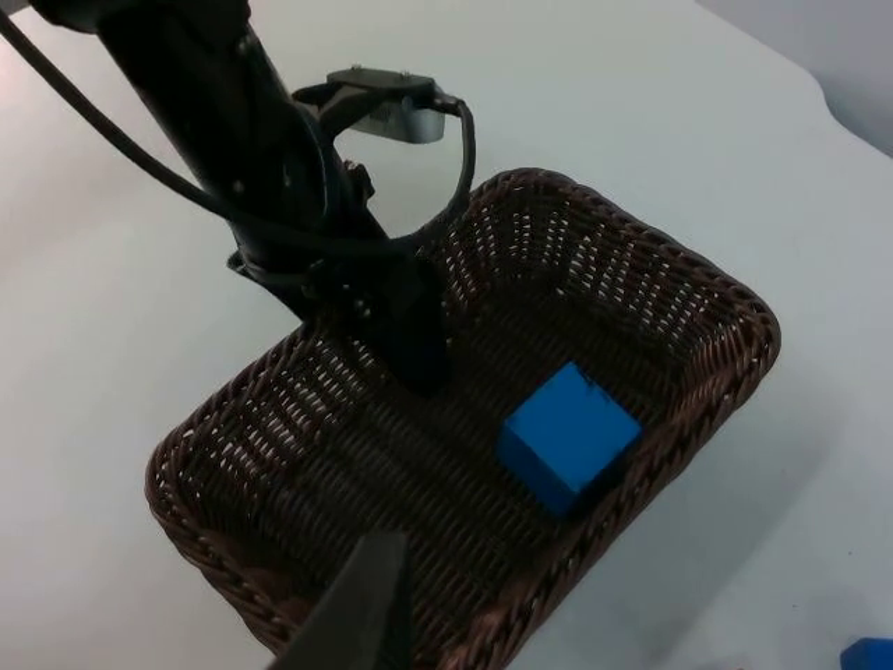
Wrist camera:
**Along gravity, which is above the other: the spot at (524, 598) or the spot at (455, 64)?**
The spot at (524, 598)

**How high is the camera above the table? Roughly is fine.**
Approximately 0.44 m

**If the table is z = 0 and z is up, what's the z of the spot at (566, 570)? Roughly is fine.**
Approximately 0.07 m

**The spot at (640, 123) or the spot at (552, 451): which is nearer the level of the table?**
The spot at (640, 123)

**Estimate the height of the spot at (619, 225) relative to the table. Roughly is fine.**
Approximately 0.07 m

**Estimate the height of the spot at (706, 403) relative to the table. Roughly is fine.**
Approximately 0.07 m

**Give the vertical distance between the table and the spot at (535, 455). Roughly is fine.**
Approximately 0.06 m

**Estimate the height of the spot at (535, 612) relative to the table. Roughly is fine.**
Approximately 0.07 m

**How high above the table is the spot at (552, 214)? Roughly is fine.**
Approximately 0.05 m

